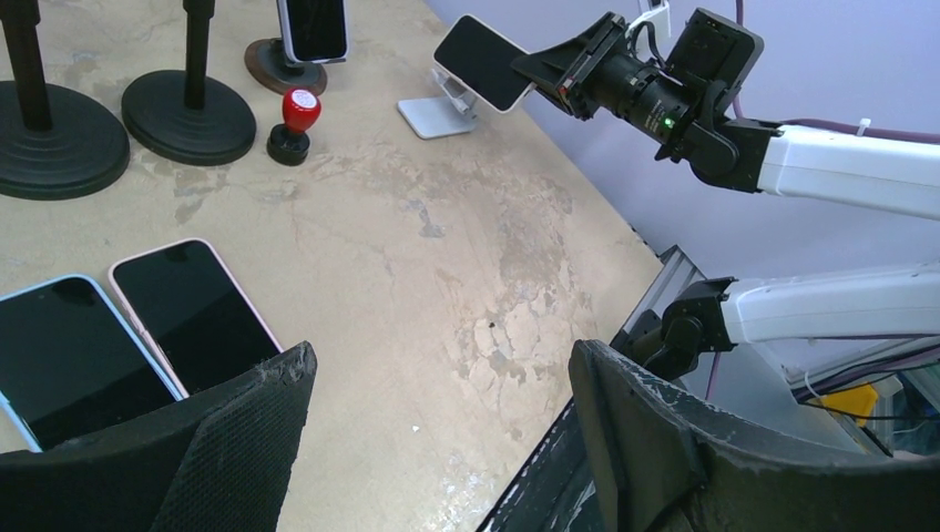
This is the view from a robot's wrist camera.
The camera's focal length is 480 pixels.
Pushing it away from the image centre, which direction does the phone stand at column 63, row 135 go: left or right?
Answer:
Left.
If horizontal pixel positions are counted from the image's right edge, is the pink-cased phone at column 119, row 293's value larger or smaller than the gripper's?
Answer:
Larger.
